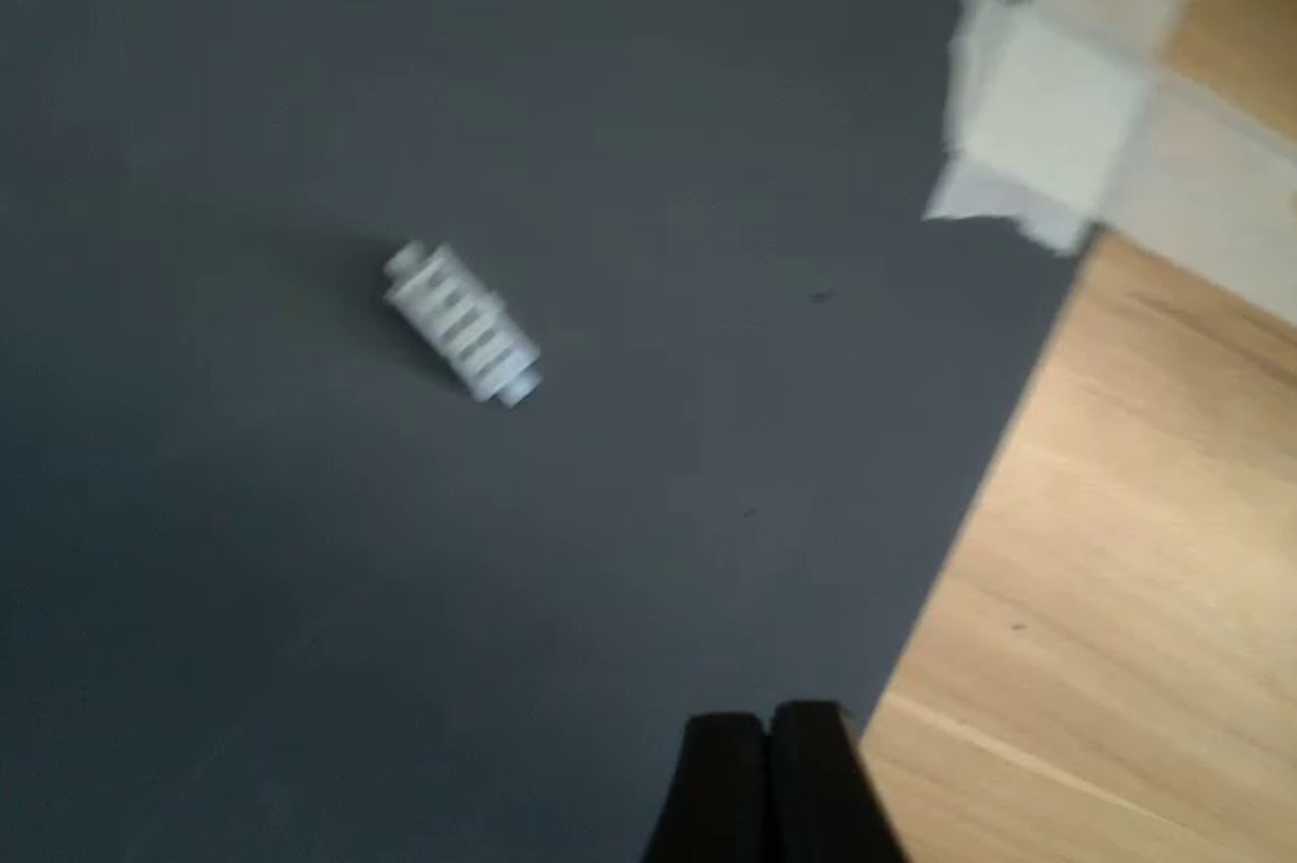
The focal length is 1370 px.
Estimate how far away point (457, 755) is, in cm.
25.3
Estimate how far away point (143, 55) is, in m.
0.23
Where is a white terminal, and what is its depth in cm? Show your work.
Pixel: (444, 301)
Edge pixels: (402, 252), (527, 394)
Span in pixels = √((527 − 402)² + (394 − 252)²) = 189 px
True span ≈ 3.3 cm
Depth = focal length × true span ÷ span in pixels = 1370 × 3.3 ÷ 189 = 23.9 cm
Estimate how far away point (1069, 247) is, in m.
0.27
